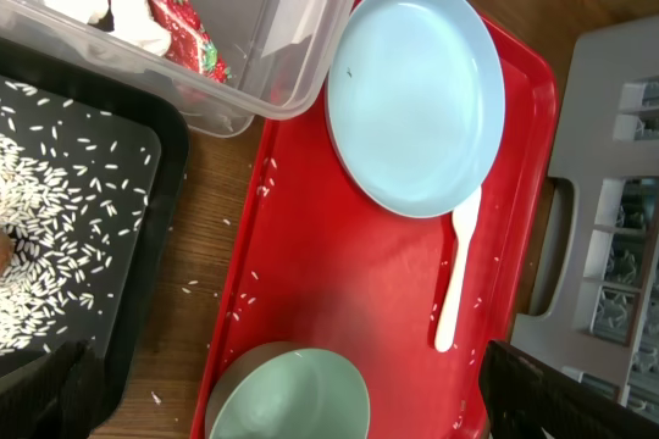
Could you work out how far sideways the hand has to go to line up with the tray seen at column 341, row 266, in centimetres? Digits only. Use signs: + is left.
-4.0
how far till the fingertips are even with the tray seen at column 341, row 266
Measure in centimetres. Digits only.
19.6
